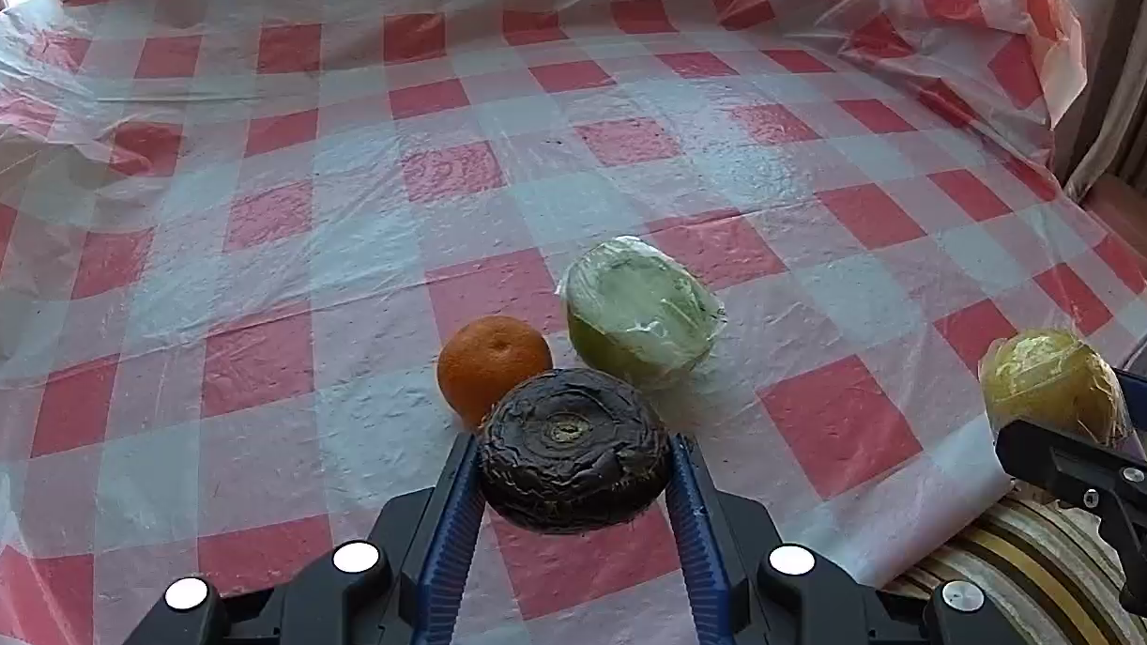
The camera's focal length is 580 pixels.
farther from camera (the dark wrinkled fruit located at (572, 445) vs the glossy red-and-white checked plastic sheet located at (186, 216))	The glossy red-and-white checked plastic sheet
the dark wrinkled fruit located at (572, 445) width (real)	3.7 cm
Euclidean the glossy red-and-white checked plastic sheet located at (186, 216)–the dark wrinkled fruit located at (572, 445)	32.3 cm
